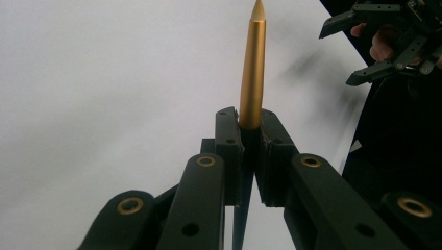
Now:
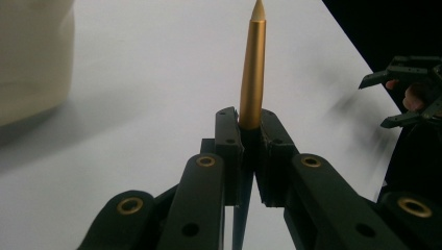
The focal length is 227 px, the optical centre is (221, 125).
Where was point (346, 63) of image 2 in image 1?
[305, 18]
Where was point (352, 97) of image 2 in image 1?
[313, 56]
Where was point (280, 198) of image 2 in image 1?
on the gripper
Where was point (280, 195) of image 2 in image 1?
on the gripper
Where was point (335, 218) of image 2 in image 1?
on the gripper
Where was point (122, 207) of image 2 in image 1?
on the gripper
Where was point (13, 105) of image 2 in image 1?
out of view
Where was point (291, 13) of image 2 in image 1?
out of view
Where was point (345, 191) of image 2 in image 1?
on the gripper
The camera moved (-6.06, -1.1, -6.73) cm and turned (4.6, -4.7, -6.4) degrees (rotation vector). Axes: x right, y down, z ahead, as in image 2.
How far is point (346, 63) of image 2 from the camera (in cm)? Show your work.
Match in image 1: (305, 18)
Lens distortion: small
Without the rotation = (305, 18) rotated by (-4.6, 4.7, 6.4) degrees = (334, 47)
Parallax in y = 47 - 63 = -16 px
Pixels from centre = 47 - 125 = -78 px
Depth = (focal length · move down - pixels from centre · move ahead) / parallax = (227 · (-1.1) - (-78) · (-6.73)) / (-16) = (-249.7 - 524.94) / (-16) = -774.64 / (-16) = 48.4 cm
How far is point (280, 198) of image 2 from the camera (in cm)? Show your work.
Match in image 1: it moves with the camera, so can't triangulate
Depth ≈ 8.3 cm
